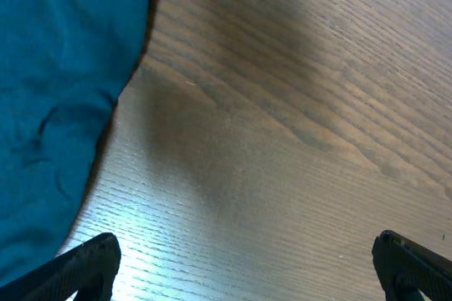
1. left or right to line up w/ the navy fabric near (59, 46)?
left
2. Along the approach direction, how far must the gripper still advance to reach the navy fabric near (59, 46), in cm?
10.3 cm
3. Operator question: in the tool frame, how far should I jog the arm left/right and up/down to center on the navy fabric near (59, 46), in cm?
left 11.3 cm; up 5.7 cm
